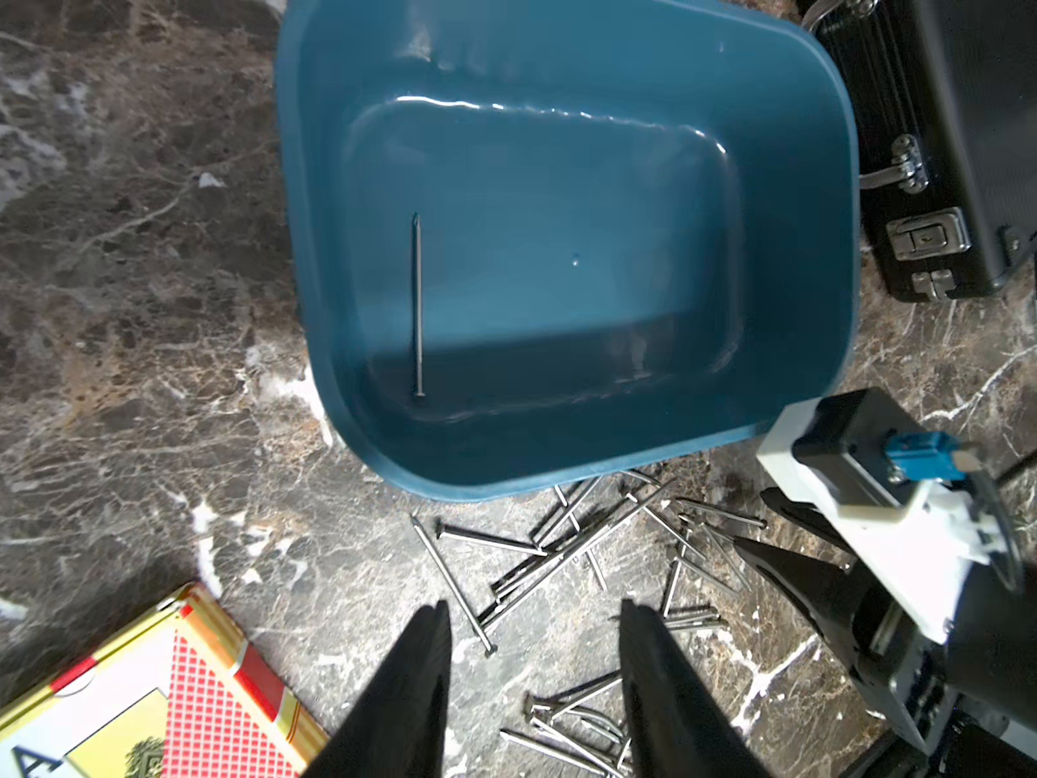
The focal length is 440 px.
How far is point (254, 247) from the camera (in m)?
0.173
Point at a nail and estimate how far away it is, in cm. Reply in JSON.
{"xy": [417, 525], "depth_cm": 20.1}
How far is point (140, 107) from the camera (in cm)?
15.7
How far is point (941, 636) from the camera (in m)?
0.167
